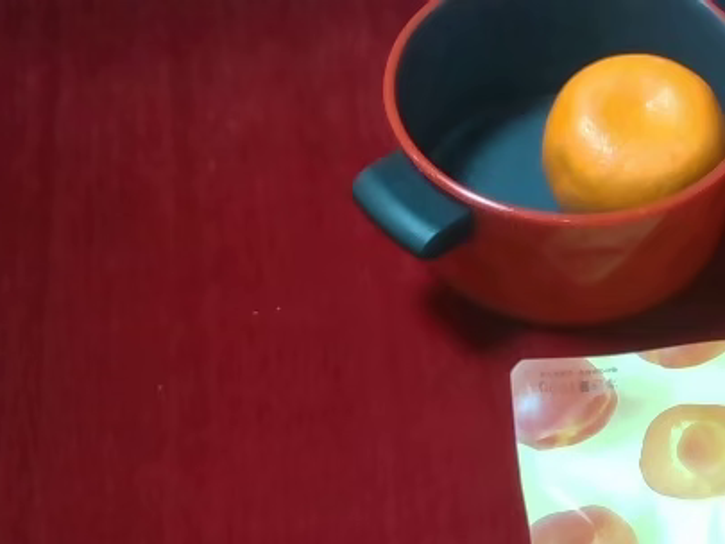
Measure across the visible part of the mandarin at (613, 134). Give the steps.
Real size ≈ 7.0 cm
Edge pixels: (542, 155), (718, 105)
Size in the image = √((718 − 542)² + (155 − 105)²) = 183 px
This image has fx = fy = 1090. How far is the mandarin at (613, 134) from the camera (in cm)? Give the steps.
Distance from the camera = focal length × real size / size in the image = 1090 × 7.0 / 183 = 41.7 cm
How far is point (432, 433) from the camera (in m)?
0.420
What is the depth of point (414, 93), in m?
0.455
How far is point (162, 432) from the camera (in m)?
0.423
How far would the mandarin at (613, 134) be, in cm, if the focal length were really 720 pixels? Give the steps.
Distance from the camera = focal length × real size / size in the image = 720 × 7.0 / 183 = 27.5 cm
